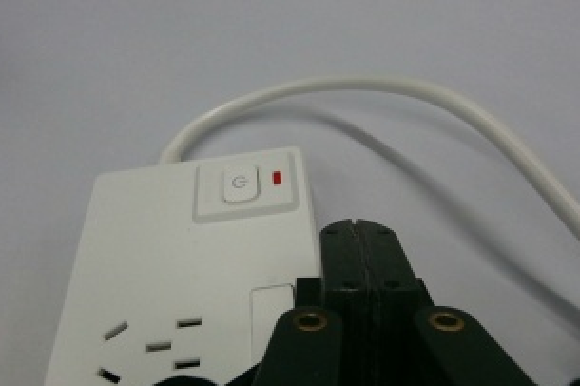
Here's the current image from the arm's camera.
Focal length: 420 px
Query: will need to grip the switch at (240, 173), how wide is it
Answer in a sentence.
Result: The switch at (240, 173) is approximately 0.5 in in width.
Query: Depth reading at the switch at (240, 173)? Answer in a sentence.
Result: The image puts the switch at (240, 173) at a depth of 6.1 in.
